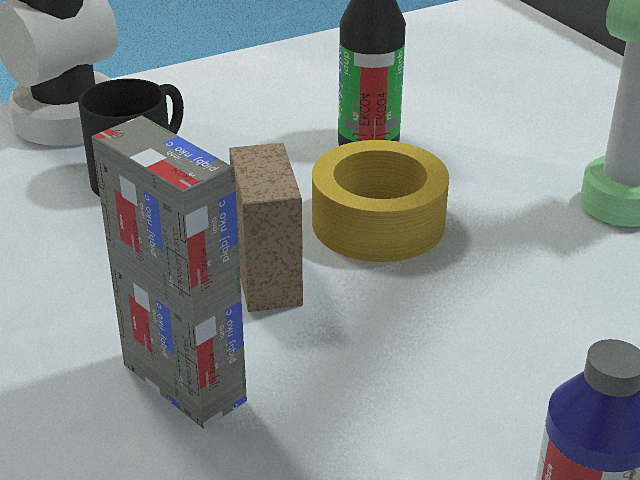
> Give the depth of the box seen at 268,227 relative to the camera. A rough figure will do.
Roughly 29 inches
> From the camera's viewpoint, is the spot at pixel 409,4 closer in than the spot at pixel 24,137?
No
> How far from the camera would you say the spot at pixel 184,270 is? A rough figure will do.
Roughly 24 inches
> which is nearer, the spot at pixel 301,273 or the spot at pixel 67,98
The spot at pixel 301,273
